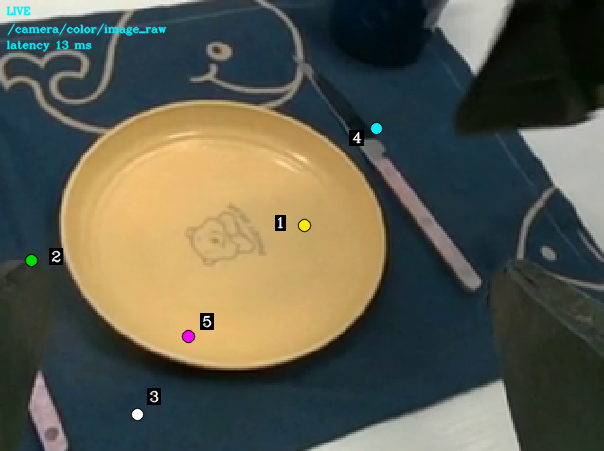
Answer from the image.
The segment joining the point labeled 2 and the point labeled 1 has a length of 17 centimeters.
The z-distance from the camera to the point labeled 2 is 47 centimeters.
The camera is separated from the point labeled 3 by 43 centimeters.
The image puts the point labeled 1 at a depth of 53 centimeters.
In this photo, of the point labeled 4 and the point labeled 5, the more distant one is the point labeled 4.
